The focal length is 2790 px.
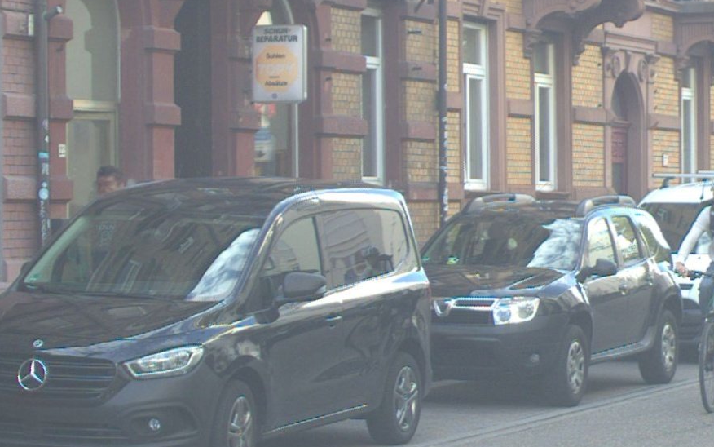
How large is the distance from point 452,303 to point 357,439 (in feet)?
8.56

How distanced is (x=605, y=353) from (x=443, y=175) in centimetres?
983

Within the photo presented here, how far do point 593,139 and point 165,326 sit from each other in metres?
21.1

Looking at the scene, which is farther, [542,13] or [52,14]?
[542,13]

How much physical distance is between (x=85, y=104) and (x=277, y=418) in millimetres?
7737

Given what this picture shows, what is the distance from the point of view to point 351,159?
97.2 feet

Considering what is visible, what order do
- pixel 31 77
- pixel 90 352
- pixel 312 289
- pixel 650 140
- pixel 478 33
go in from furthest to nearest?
pixel 650 140, pixel 478 33, pixel 31 77, pixel 312 289, pixel 90 352

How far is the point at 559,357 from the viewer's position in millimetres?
22106

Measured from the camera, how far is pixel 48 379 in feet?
53.6

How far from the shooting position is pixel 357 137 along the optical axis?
29.6 metres

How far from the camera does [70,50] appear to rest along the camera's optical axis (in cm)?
2420

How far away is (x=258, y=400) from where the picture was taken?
54.8ft

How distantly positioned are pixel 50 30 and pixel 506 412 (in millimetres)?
5221

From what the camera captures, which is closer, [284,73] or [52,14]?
[52,14]

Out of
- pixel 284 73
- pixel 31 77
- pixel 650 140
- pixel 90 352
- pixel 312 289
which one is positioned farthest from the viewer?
pixel 650 140

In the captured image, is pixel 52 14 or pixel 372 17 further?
pixel 372 17

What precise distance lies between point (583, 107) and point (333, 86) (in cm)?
828

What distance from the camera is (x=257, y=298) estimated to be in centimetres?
1720

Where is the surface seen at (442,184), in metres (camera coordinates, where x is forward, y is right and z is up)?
(32.15, 0.98, 0.44)

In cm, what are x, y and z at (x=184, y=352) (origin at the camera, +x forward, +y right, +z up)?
(1636, -101, -75)

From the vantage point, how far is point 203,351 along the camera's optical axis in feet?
53.8

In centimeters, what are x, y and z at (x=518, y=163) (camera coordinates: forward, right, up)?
(3471, 202, 74)

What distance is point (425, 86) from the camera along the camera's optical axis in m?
31.9
